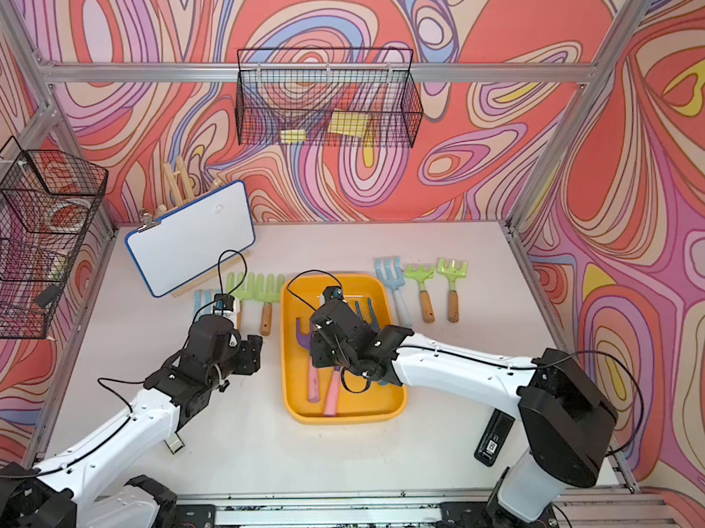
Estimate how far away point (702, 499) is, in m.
0.695
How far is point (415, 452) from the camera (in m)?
0.837
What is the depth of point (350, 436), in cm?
85.2
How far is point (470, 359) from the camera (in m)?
0.538
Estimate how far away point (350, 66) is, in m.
0.898
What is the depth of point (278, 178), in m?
1.160
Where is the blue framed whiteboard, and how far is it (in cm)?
(217, 222), 92.3 cm
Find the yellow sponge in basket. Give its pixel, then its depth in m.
(354, 124), 0.914 m
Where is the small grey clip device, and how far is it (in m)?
(174, 442), 0.821 m
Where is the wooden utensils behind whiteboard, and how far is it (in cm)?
(175, 186), 90.7 cm
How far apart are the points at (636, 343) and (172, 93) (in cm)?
109.8
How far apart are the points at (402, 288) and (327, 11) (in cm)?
64.2
